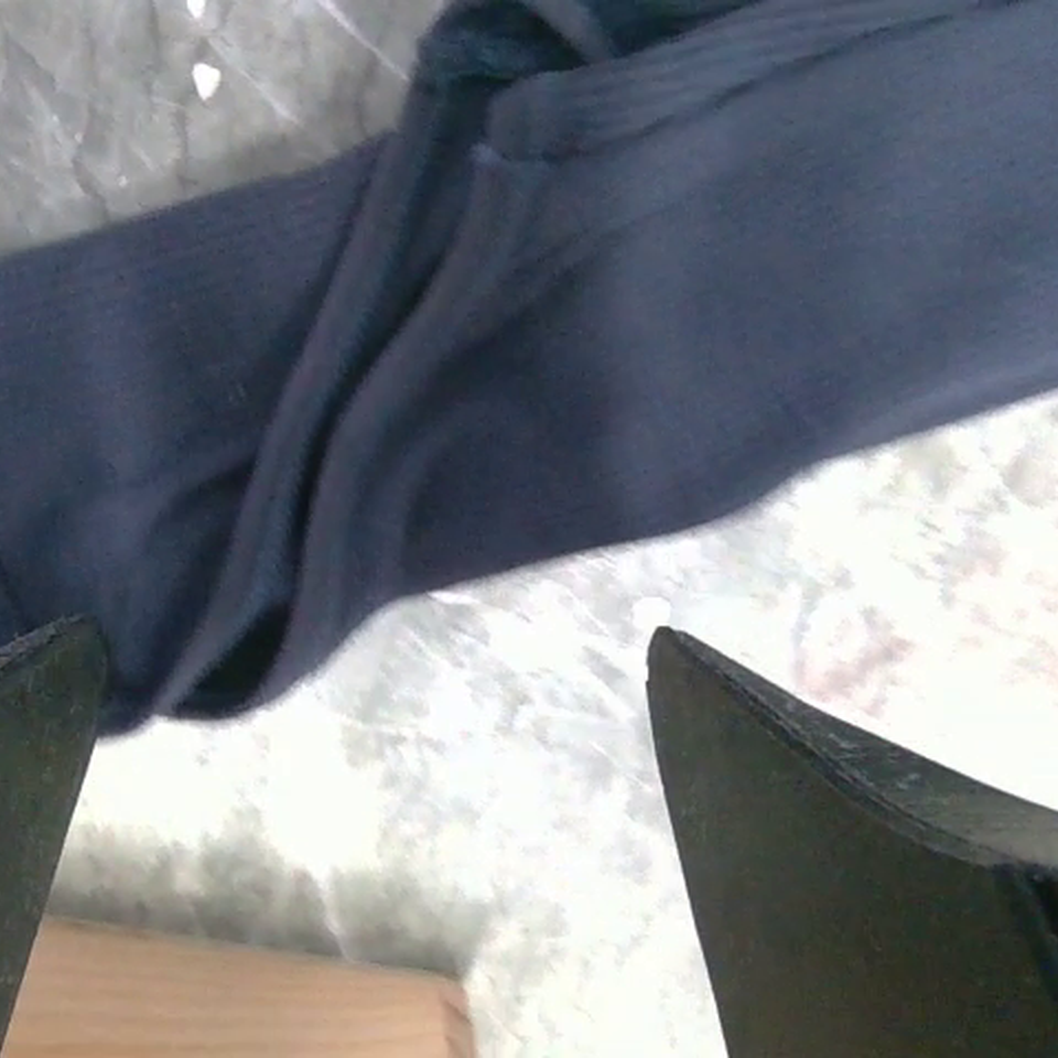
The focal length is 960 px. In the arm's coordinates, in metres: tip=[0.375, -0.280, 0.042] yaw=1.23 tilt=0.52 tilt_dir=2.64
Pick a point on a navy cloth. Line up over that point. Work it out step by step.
Navy cloth: at (704, 254)
Going straight down, the gripper lands at: (368, 602)
Error right in the picture ≈ 0.050 m
Error up in the picture ≈ 0.058 m
Picture right, in the arm's axes = (cos(yaw), sin(yaw)) = (cos(1.23), sin(1.23)) = (0.334, 0.942)
Picture up, in the arm's axes = (-sin(yaw), cos(yaw)) = (-0.942, 0.334)
Move = error right * picture right + error up * picture up = 0.050 * (0.334, 0.942) + 0.058 * (-0.942, 0.334) = (-0.038, 0.066) m
Goal = tip + move = (0.375, -0.280) + (-0.038, 0.066) = (0.337, -0.214) m
Length of the move = sqrt((-0.038)^2 + 0.066^2) = 0.076 m
Lined up before the move (within 0.02 m)? 0.076 >= 0.02, so no
